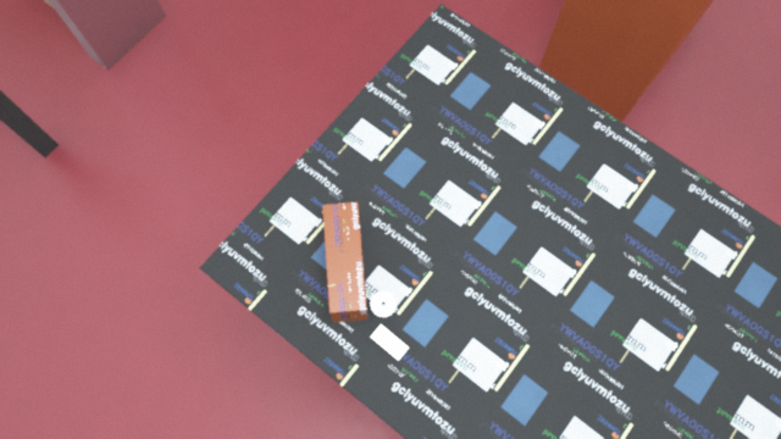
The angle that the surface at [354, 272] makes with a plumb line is 90 degrees.
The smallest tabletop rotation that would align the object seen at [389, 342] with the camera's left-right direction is 40 degrees.
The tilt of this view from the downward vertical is 19 degrees.
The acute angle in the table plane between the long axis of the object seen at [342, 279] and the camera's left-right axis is 85 degrees.
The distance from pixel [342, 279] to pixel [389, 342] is 14 cm.
